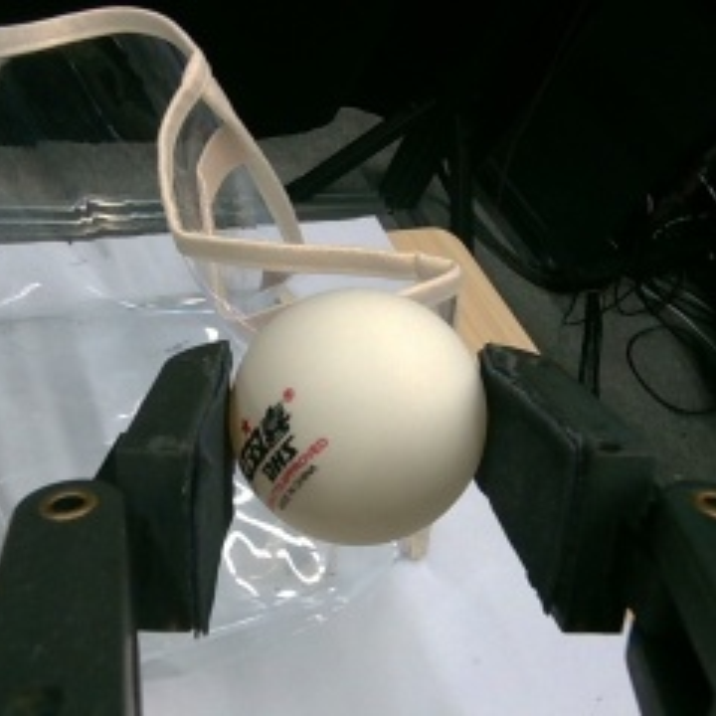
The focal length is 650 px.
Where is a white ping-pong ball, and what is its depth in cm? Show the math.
Location: (359, 416)
Opposite edges: (231, 417), (484, 417)
Size in pixels = 484 - 231 = 253 px
Real size ≈ 3.5 cm
Depth = focal length · real size / size in pixels = 650 · 3.5 / 253 = 9.0 cm
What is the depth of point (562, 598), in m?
0.07
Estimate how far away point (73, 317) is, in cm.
38.8
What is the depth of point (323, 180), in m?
1.49
